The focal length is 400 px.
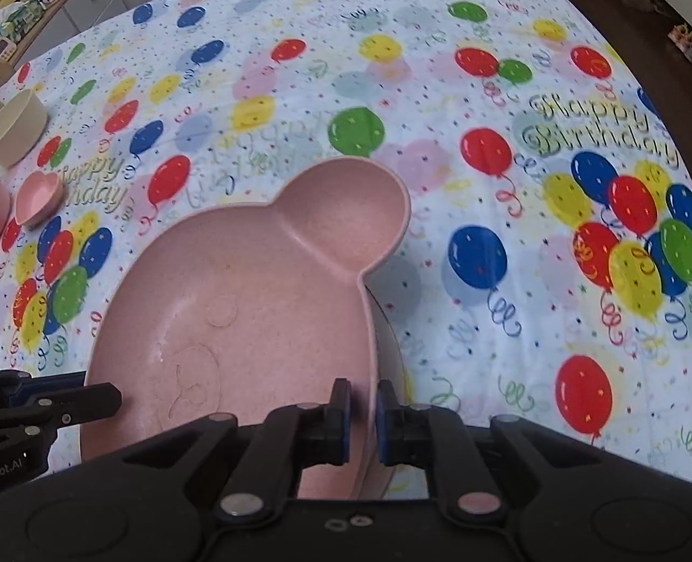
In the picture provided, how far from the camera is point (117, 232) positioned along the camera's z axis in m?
0.310

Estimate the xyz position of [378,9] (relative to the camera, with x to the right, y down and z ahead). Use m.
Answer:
(0.034, -0.308, 0.381)

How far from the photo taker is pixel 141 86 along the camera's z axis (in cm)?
39.5

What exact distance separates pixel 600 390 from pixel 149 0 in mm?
1524

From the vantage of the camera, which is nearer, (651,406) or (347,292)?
(347,292)

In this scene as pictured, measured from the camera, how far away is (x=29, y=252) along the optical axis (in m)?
0.328

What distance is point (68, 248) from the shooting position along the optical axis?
313 millimetres

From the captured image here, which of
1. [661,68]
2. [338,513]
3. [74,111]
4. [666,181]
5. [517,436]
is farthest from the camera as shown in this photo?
[661,68]

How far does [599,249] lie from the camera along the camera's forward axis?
239 mm

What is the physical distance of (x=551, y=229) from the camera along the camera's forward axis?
0.250m

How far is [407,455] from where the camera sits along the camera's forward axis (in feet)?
0.303

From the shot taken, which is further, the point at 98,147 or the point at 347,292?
the point at 98,147

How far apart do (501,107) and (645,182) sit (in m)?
0.136

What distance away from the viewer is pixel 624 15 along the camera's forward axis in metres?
1.451

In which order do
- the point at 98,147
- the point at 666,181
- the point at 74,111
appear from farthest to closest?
the point at 74,111
the point at 98,147
the point at 666,181

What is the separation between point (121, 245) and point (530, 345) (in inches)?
12.54

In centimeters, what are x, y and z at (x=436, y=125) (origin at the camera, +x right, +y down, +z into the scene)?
(7.0, -12.4, 29.8)

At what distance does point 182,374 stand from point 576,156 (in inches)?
12.32

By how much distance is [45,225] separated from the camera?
0.338 metres

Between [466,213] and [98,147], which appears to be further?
[98,147]

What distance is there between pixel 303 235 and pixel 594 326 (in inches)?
7.38

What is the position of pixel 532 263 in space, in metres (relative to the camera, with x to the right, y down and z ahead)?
(0.121, -0.012, 0.243)

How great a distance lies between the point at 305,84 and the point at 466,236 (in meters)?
0.209
